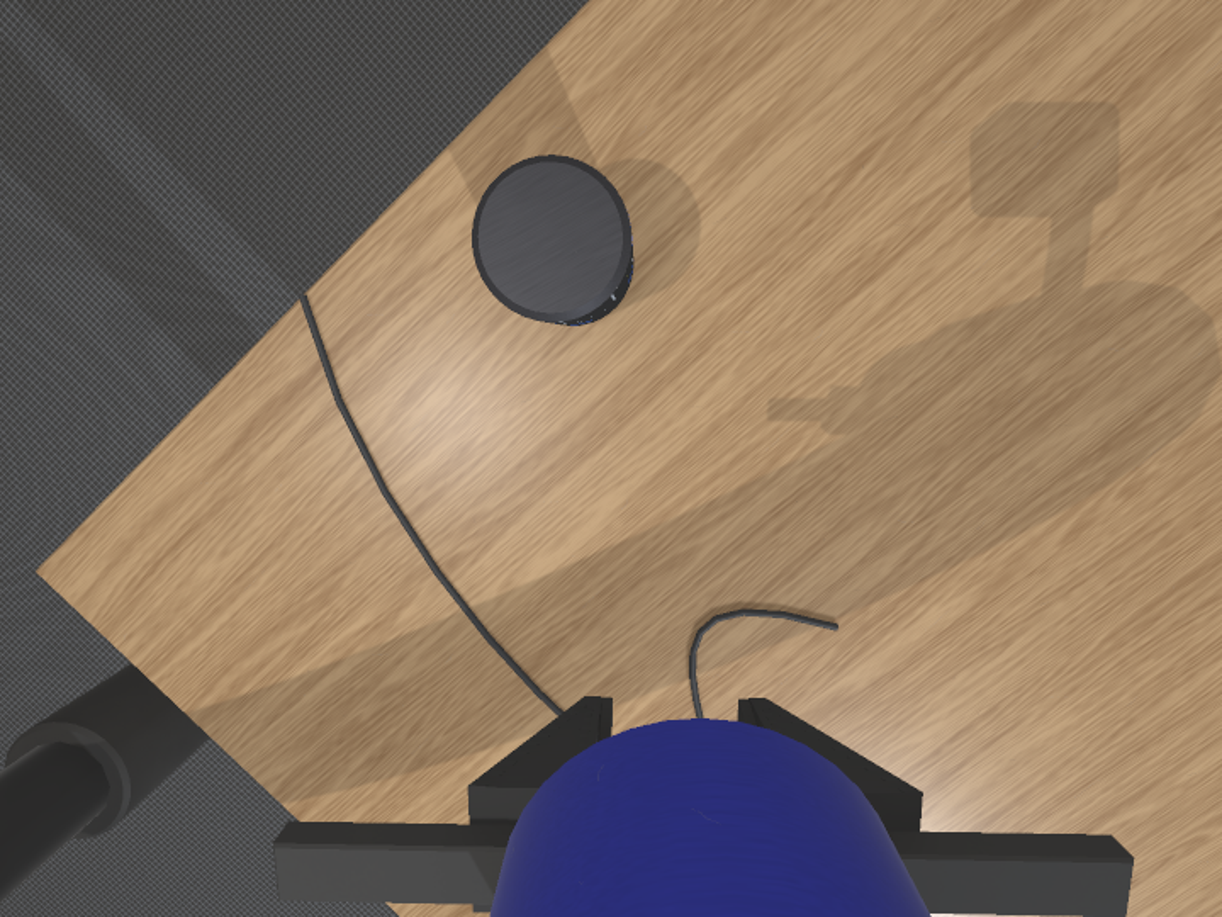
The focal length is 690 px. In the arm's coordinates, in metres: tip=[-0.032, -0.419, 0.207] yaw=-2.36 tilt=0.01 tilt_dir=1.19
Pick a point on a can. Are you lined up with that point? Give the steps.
Can: at (554, 241)
Where the gripper would land: (652, 470)
Gap right in the image ≈ -0.048 m
Gap up in the image ≈ 0.126 m
Image right, in the arm's axes = (cos(yaw), sin(yaw)) = (cos(-2.36), sin(-2.36)) = (-0.710, -0.704)
Image up, in the arm's axes = (-sin(yaw), cos(yaw)) = (0.704, -0.710)
Move = gap right * image right + gap up * image up = -0.048 * (-0.710, -0.704) + 0.126 * (0.704, -0.710) = (0.123, -0.056) m
Goal = tip + move = (-0.032, -0.419) + (0.123, -0.056) = (0.091, -0.475) m
Length of the move = sqrt(0.123^2 + (-0.056)^2) = 0.135 m
Lined up (within 0.02 m)? 0.135 >= 0.02, so no
